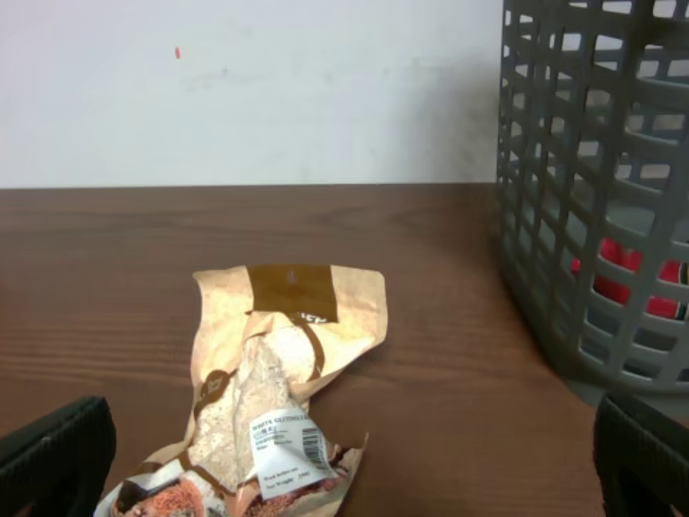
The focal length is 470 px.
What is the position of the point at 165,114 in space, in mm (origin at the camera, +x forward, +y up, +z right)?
(581, 182, -226)

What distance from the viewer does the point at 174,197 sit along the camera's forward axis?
600 millimetres

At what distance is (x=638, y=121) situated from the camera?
217 millimetres

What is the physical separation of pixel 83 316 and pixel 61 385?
0.268 ft

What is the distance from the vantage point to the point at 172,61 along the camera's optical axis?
548 mm

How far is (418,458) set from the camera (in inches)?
10.80

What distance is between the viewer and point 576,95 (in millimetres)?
246

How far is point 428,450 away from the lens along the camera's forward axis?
280 mm

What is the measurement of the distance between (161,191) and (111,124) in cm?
10.4

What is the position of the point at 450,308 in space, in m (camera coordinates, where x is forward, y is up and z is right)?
(0.397, -0.042, 0.089)

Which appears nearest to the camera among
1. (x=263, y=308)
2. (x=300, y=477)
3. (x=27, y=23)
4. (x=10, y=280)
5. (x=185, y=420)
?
(x=300, y=477)

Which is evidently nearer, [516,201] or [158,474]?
[158,474]

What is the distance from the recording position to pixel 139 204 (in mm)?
585

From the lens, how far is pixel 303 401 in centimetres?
29.4

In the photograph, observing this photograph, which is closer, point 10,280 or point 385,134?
point 10,280

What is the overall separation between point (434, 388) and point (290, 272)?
0.130m

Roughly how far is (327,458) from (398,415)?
2.57 inches

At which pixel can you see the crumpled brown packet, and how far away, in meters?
(280, 388), 0.268 meters
